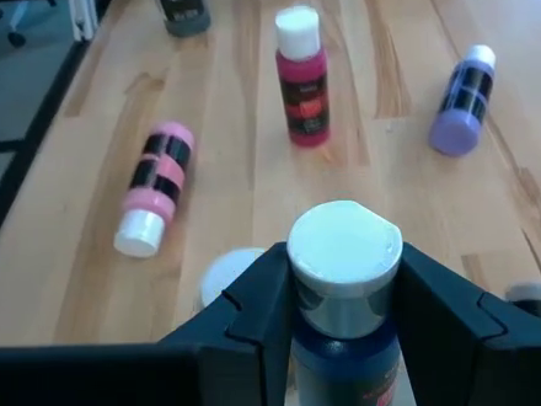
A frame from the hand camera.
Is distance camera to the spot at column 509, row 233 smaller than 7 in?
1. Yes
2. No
2
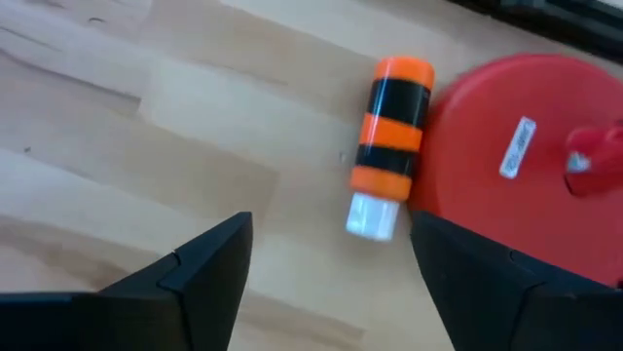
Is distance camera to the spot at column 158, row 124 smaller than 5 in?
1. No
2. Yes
1
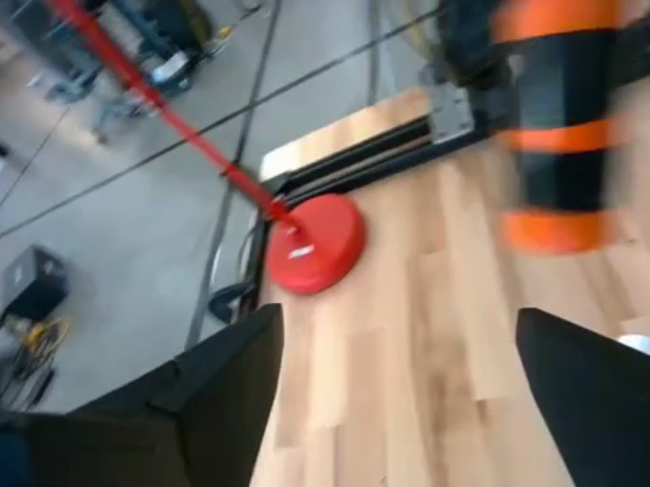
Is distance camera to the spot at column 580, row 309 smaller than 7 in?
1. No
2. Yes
1
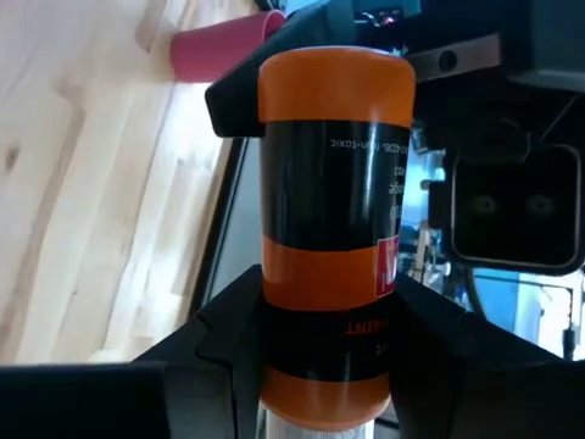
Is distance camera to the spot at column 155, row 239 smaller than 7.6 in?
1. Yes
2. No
2
